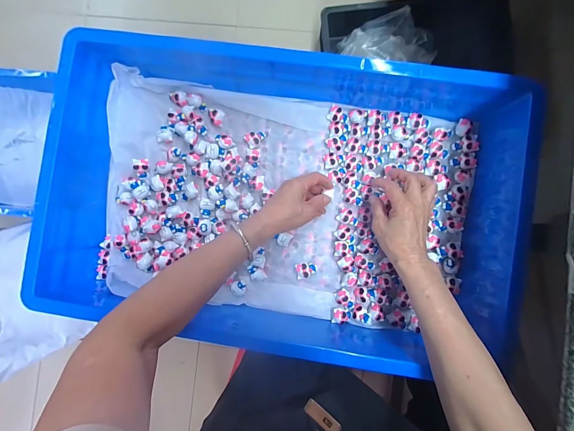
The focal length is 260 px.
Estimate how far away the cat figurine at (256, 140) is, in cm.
45.1
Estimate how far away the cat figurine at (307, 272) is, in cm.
43.3
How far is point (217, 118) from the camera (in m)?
0.440
